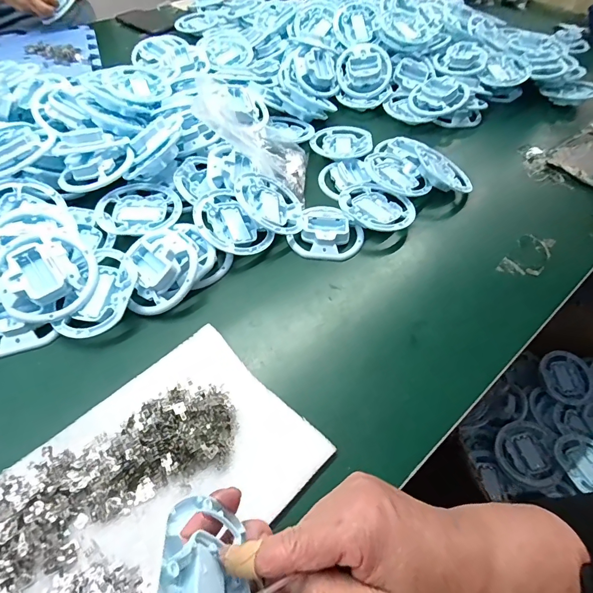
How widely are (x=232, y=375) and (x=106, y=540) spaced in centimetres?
16.4

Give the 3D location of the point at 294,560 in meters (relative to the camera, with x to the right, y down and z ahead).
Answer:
(-0.001, 0.144, 0.201)

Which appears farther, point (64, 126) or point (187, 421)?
point (64, 126)

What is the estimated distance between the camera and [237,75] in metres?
0.69

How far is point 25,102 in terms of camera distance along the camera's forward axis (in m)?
0.58

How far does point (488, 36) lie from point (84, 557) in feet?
3.73

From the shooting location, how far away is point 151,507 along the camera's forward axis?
30.2cm

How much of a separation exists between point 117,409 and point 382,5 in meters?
0.93

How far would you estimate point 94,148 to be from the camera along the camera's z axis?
50.3cm

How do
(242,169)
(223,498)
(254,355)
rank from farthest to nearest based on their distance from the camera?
(242,169)
(254,355)
(223,498)

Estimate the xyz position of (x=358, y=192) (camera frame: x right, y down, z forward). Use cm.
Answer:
(9.4, -15.7, 55.9)

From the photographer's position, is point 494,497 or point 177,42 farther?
point 177,42

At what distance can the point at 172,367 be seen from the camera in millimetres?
376

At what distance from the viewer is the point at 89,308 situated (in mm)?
412

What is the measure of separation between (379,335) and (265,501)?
210 mm

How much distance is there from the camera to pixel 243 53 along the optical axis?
2.548 ft

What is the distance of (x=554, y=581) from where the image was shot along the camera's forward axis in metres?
0.21

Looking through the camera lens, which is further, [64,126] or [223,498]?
[64,126]

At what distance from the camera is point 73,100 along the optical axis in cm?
56.0

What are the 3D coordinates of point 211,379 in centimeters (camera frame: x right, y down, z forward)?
(-8.5, 8.3, 37.0)

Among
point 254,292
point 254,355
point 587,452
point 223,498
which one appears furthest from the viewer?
point 587,452

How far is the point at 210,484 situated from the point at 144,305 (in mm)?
213

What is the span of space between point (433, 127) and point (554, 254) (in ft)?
1.14
